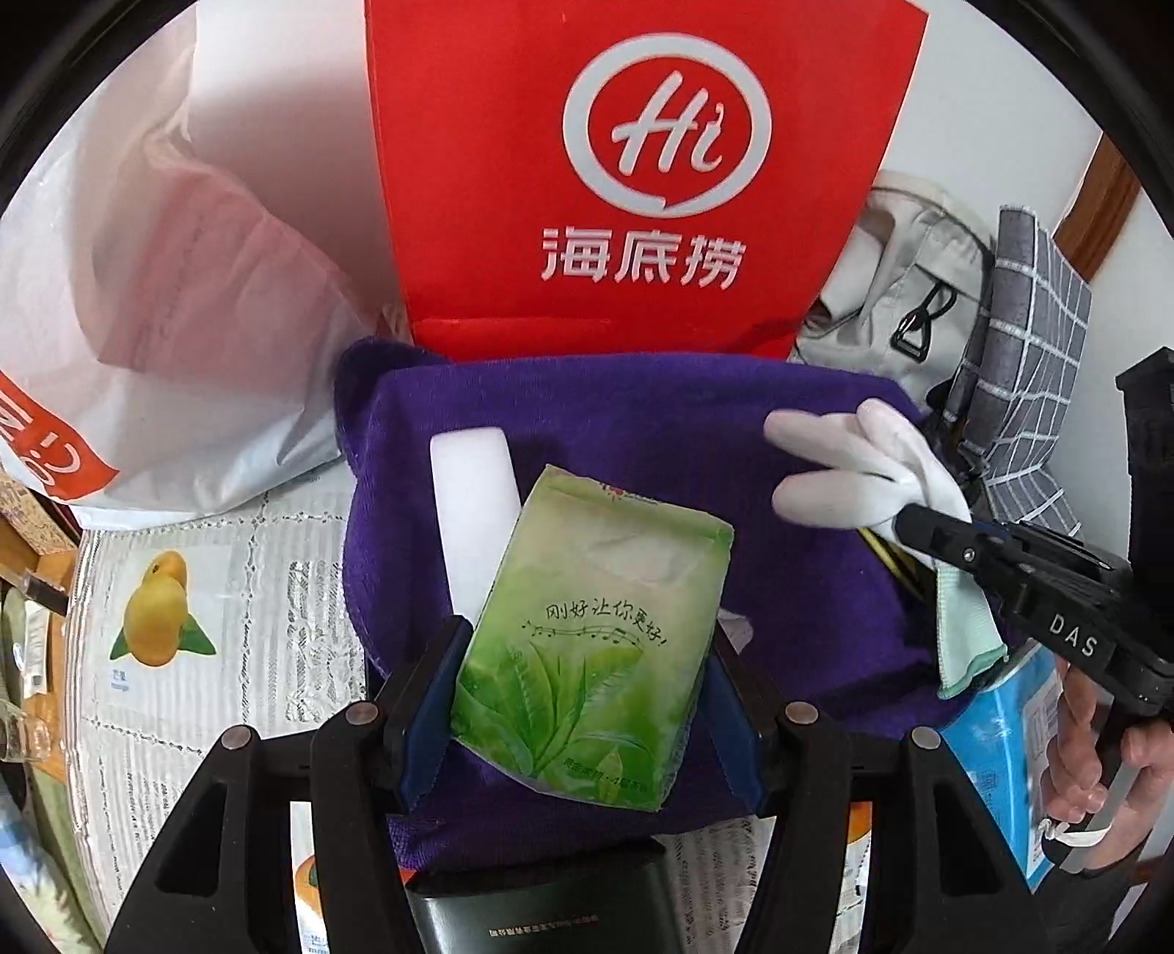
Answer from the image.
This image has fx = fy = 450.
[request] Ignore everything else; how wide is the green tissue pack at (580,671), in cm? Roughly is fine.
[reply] 5
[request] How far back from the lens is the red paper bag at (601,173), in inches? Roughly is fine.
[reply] 6
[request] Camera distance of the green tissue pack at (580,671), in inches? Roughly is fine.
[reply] 4
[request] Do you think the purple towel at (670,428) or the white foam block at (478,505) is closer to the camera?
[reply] white foam block
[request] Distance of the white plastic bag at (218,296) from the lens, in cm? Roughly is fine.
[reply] 11
